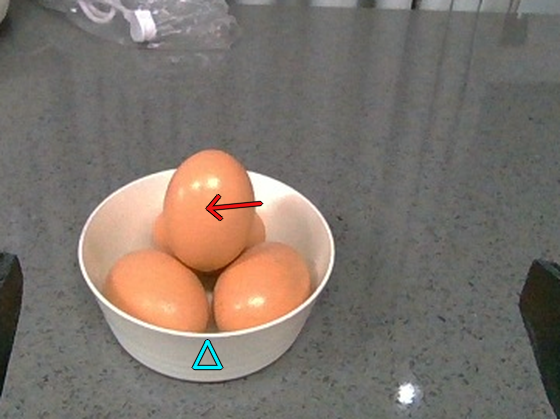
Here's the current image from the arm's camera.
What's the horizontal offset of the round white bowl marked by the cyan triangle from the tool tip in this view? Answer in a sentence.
Laterally, the round white bowl marked by the cyan triangle lies away from the gripper tips by 1.0 cm to the left.
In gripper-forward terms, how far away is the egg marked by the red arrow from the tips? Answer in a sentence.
Measured along the approach axis, the fingertips are short of the egg marked by the red arrow by 14.8 cm.
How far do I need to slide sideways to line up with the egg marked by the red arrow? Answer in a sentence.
For the fingers to line up with the egg marked by the red arrow, the hand should shift 1.0 cm to the left.
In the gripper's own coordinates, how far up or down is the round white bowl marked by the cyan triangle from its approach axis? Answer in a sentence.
In the tool frame, the round white bowl marked by the cyan triangle's up/down displacement from the approach line is 13.6 cm down.
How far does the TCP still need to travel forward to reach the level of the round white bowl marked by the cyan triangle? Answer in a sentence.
Only counting the approach direction, the round white bowl marked by the cyan triangle is forward of the fingertip plane by 10.0 cm.
